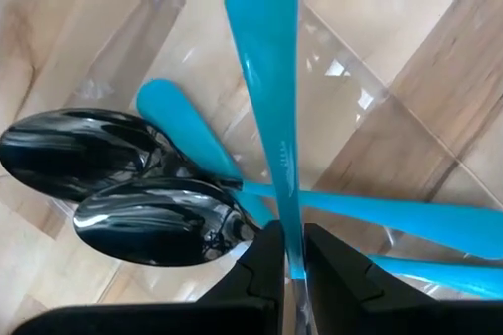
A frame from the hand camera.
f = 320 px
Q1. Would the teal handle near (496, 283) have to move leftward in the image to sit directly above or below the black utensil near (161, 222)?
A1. yes

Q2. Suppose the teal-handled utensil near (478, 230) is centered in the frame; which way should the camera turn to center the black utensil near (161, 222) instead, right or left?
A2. left

